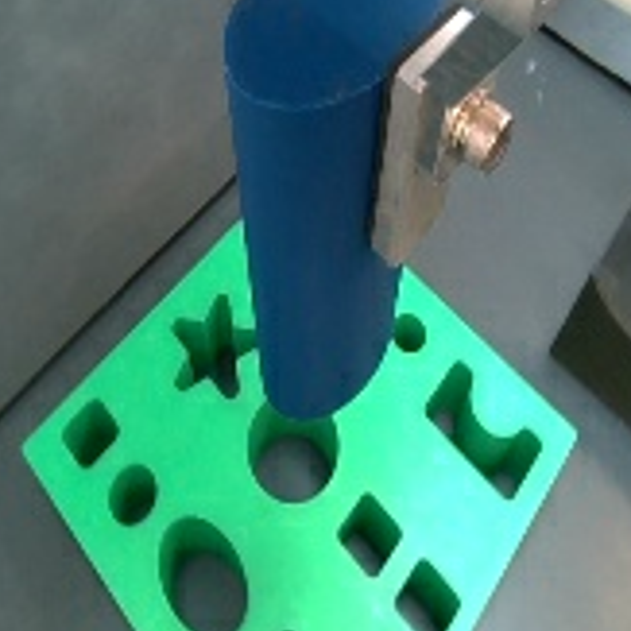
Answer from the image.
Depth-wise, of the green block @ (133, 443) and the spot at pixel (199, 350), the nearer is the green block @ (133, 443).
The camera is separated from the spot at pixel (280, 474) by 39.9 cm.
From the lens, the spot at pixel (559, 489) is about 40.2 cm away.
